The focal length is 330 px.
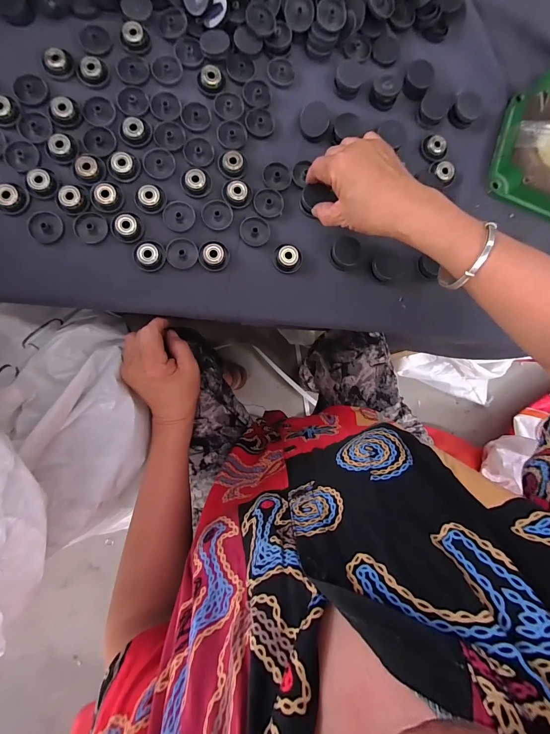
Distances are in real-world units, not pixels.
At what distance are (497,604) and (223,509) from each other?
225 mm

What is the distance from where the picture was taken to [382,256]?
369 millimetres

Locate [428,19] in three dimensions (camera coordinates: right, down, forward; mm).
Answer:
(189, -429, 402)

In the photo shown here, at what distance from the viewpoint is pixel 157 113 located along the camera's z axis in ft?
1.20

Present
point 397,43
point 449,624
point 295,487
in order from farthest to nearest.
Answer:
point 397,43, point 295,487, point 449,624

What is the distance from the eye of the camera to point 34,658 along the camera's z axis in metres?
0.74

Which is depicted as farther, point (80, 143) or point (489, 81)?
point (489, 81)

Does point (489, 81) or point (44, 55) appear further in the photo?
point (489, 81)

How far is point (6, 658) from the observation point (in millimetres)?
730

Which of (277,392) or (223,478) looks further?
(277,392)

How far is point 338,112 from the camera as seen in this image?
379 millimetres

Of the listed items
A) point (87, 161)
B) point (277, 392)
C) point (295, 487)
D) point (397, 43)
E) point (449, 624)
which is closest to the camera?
point (449, 624)

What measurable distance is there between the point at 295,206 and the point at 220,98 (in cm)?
14.8

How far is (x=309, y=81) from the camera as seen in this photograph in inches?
15.45

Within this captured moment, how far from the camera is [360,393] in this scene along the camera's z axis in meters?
0.47

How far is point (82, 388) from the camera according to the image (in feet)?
1.17

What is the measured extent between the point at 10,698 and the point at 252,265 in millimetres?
1097

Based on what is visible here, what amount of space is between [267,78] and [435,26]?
0.748 feet

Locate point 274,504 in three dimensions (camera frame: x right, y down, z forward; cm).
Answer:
(0.0, 12.3, 29.2)

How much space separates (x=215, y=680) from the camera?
194 mm

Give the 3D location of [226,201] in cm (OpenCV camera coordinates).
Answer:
(-5.4, -18.5, 36.4)

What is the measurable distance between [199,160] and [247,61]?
135mm

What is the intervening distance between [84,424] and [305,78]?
478mm
